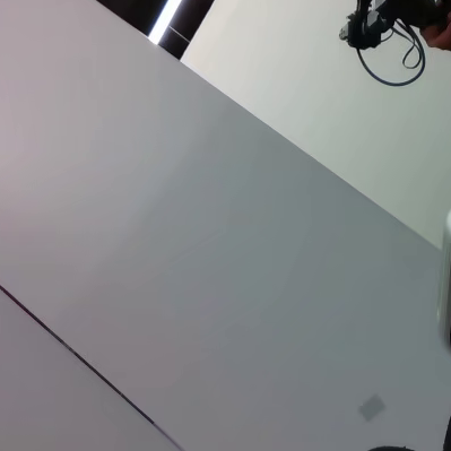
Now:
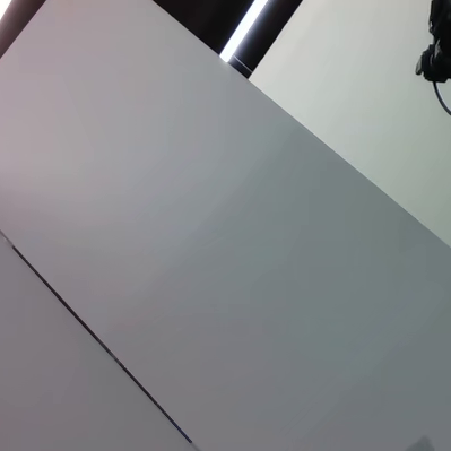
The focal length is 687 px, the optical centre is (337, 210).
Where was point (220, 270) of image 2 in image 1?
[165, 254]
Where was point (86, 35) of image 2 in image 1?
[5, 27]
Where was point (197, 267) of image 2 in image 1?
[141, 253]
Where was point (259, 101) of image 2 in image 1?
[188, 83]
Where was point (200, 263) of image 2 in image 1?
[144, 249]
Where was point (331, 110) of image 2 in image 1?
[269, 82]
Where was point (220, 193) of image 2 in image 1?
[158, 178]
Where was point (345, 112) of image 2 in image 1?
[283, 83]
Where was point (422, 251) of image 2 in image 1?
[360, 219]
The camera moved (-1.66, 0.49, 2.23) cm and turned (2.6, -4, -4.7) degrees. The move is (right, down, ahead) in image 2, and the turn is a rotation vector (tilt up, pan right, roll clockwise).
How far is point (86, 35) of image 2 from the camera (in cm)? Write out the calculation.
Match in image 1: (5, 27)
Lens distortion: small
With the camera's turn undone = (5, 27) rotated by (-2.6, 4, 4.7) degrees = (80, 41)
Shift in x = 80 - 86 = -6 px, too small to triangulate
Depth by eye ≈ 102.7 cm
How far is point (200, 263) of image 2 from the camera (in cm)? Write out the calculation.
Match in image 1: (144, 249)
Lens distortion: small
With the camera's turn undone = (144, 249) rotated by (-2.6, 4, 4.7) degrees = (191, 266)
Shift in x = 191 - 200 = -9 px, too small to triangulate
Depth by eye ≈ 91.7 cm
